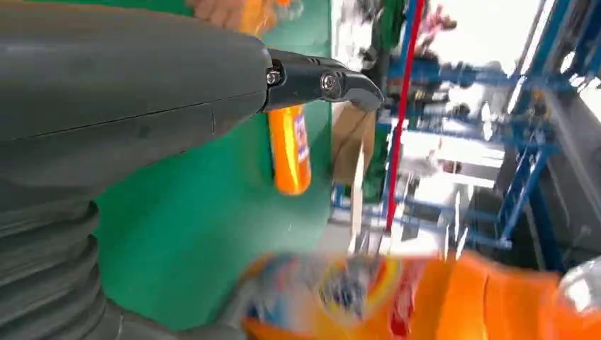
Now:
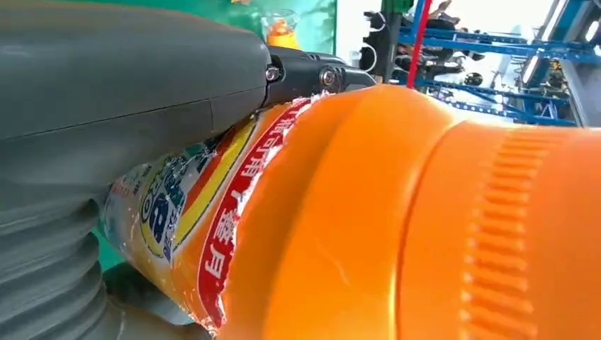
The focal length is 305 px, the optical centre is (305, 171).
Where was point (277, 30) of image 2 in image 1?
hidden
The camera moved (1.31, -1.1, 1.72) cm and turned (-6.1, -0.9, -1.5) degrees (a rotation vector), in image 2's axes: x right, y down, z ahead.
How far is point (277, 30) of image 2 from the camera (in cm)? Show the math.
Match in image 1: hidden, so can't triangulate
Depth ≈ 47.6 cm
